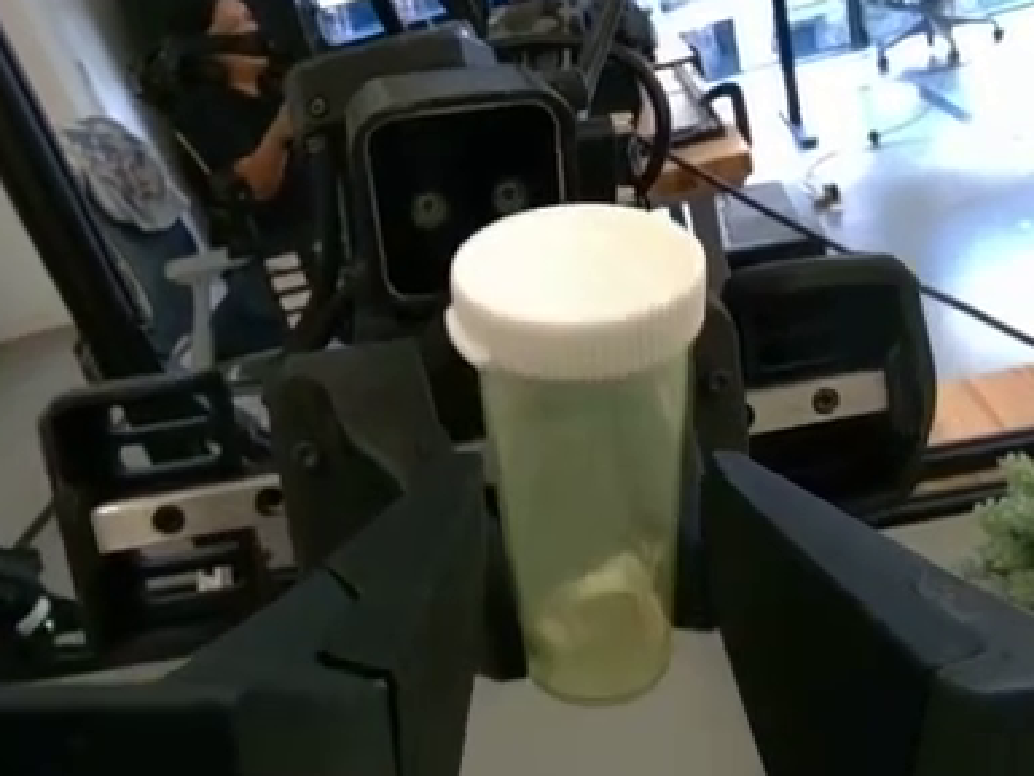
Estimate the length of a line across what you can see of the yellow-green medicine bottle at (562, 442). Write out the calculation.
Actual span ≈ 6.0 cm
Endpoints: (538, 682), (586, 204)
Apparent span = √((586 − 538)² + (682 − 204)²) = 480 px
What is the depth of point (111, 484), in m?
0.18
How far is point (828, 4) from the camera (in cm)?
447.0
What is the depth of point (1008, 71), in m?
4.64
